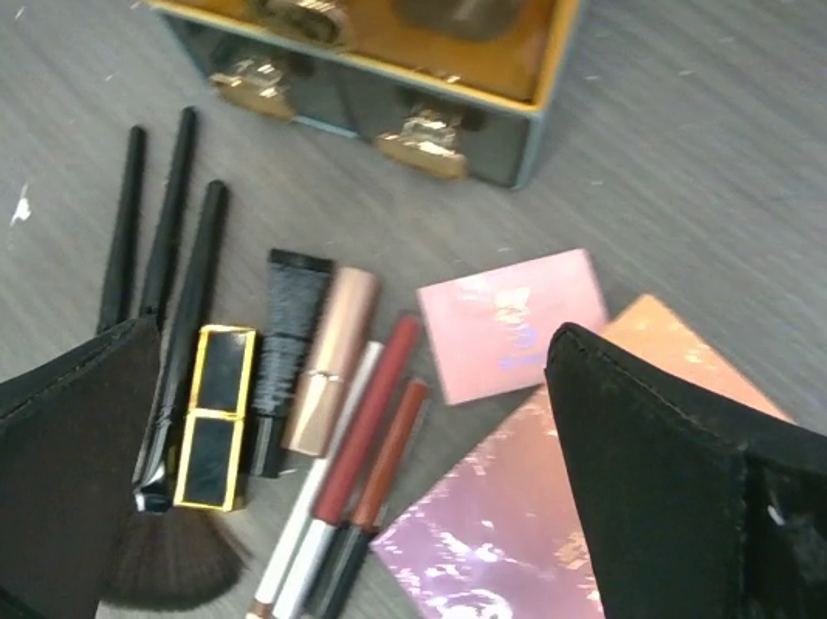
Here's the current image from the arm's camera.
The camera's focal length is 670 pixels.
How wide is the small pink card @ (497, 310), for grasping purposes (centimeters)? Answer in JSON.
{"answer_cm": 5.1}
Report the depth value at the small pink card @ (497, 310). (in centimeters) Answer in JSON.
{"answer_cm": 28.3}
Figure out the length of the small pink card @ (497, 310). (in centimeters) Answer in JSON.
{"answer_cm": 7.3}
